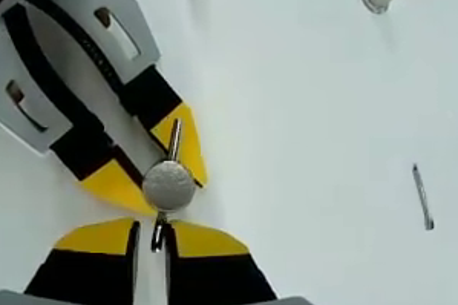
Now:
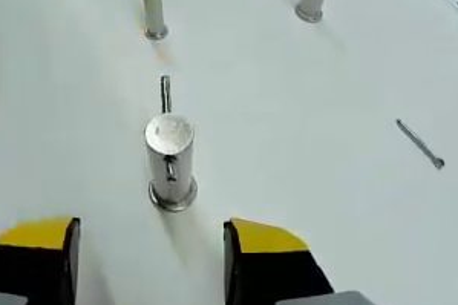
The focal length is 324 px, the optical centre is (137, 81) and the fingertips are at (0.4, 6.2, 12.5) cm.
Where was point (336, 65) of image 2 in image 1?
[379, 79]
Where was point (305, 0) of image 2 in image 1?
out of view
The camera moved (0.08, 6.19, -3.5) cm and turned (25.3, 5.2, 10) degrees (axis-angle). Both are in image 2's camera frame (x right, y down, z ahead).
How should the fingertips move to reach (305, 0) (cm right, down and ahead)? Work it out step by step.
In image 1: out of view, so can't triangulate
Estimated depth ≈ 24.2 cm
Right of the camera ≈ 14.3 cm
Down from the camera ≈ -6.9 cm
From the fingertips = (right, down, depth) − fingertips = (14.3, -6.9, 24.2) − (0.4, 6.2, 12.5) = (13.9, -13.1, 11.7) cm
Would the fingertips close on that exact spot? no
